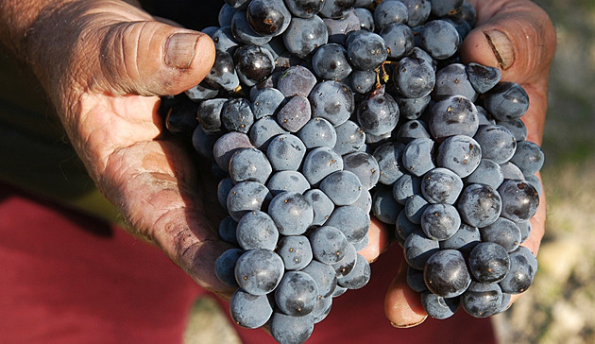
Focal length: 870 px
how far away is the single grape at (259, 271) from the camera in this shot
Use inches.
10.5
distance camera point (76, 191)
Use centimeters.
42.4
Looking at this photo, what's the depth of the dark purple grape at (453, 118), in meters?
0.294
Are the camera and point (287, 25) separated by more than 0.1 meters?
Yes.
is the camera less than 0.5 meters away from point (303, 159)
Yes.
